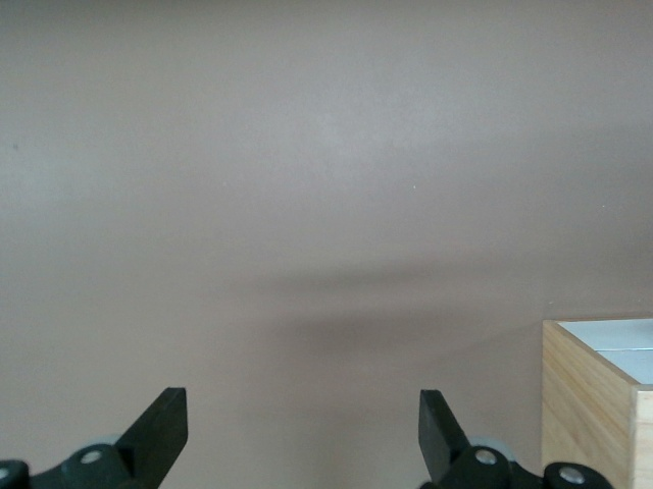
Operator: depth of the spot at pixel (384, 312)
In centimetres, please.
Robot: Approximately 58.8cm
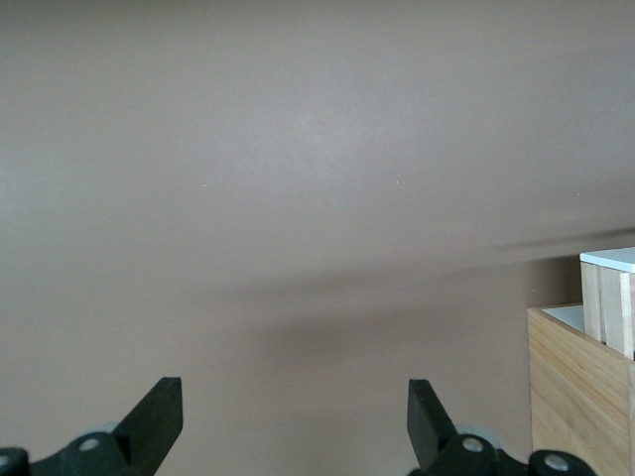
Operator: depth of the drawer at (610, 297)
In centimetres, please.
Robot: Approximately 41.4cm
